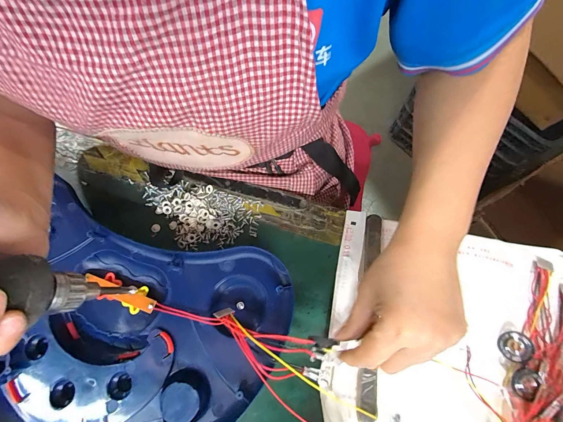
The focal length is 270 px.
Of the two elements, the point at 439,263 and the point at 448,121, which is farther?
the point at 448,121

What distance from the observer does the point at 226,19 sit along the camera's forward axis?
0.458ft

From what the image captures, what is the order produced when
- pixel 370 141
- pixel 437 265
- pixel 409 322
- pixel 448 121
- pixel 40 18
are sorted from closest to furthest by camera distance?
pixel 40 18 < pixel 409 322 < pixel 437 265 < pixel 448 121 < pixel 370 141

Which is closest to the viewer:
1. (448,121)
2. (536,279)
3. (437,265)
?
(437,265)

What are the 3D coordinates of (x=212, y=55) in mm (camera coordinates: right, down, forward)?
(-38, -87, 152)

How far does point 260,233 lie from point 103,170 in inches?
8.77

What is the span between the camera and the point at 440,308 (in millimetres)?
190

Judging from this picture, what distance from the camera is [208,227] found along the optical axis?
1.046 ft

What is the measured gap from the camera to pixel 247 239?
0.319m

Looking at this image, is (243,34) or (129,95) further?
(129,95)

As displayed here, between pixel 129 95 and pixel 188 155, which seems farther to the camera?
pixel 188 155

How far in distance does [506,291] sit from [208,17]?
36.2 centimetres

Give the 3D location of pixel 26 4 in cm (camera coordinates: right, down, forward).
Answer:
(-12.4, -10.0, 13.3)

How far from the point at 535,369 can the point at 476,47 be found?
11.47 inches

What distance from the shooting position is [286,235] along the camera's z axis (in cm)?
32.2

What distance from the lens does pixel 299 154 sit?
1.152 feet

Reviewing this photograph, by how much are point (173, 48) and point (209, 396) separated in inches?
10.72

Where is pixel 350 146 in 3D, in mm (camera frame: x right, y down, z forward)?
(105, -98, 415)

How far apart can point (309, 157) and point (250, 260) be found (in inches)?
6.16

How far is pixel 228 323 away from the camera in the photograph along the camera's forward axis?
0.820ft

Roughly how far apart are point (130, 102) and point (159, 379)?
0.234 m

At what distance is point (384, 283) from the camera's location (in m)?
0.210

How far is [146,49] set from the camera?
0.146m
